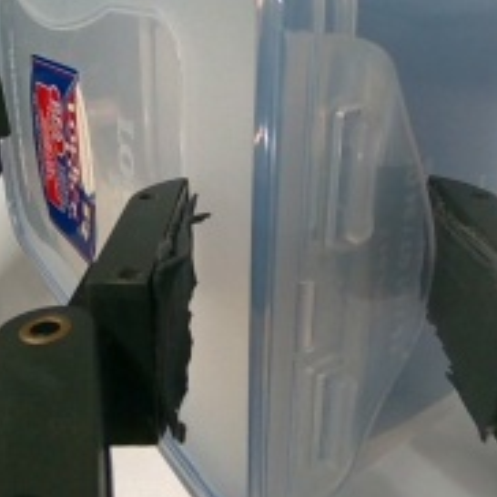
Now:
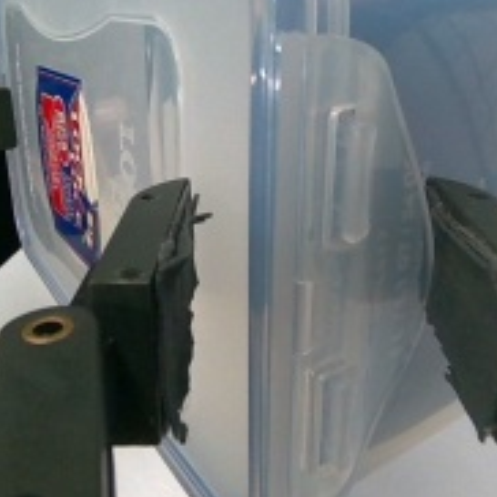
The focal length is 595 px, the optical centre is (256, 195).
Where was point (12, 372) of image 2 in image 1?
on the gripper
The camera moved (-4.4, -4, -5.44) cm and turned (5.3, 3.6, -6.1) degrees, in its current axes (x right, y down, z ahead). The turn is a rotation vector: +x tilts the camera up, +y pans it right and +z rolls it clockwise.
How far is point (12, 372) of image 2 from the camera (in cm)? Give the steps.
Match in image 1: it moves with the camera, so can't triangulate
Depth ≈ 5.8 cm
